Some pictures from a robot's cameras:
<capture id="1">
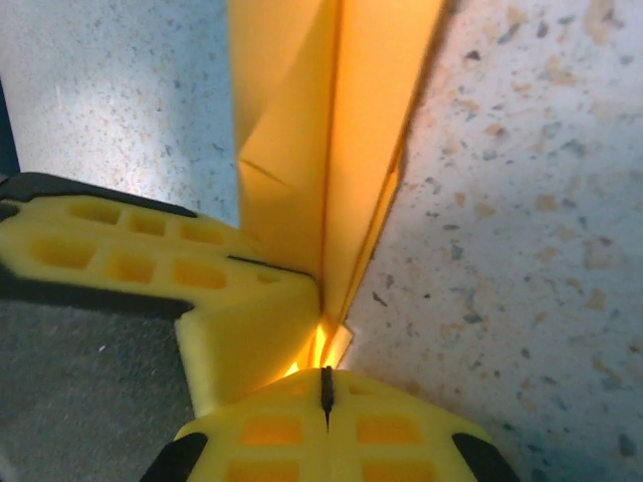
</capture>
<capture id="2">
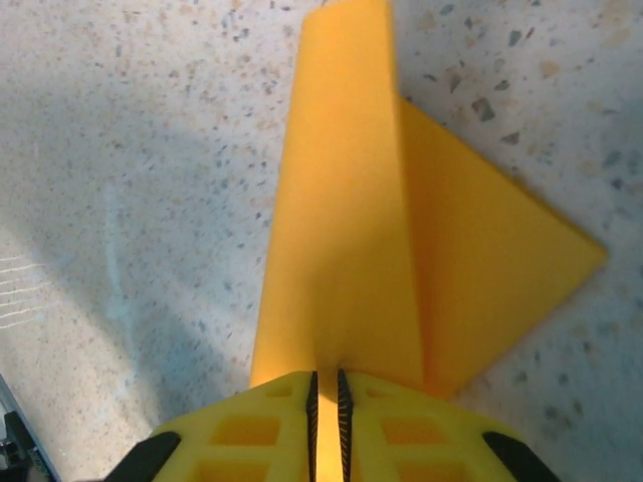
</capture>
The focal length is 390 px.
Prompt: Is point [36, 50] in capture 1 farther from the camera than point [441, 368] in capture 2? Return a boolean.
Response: True

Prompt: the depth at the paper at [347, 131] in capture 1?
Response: 7.5 cm

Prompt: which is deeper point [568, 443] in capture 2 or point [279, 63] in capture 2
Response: Point [279, 63] in capture 2

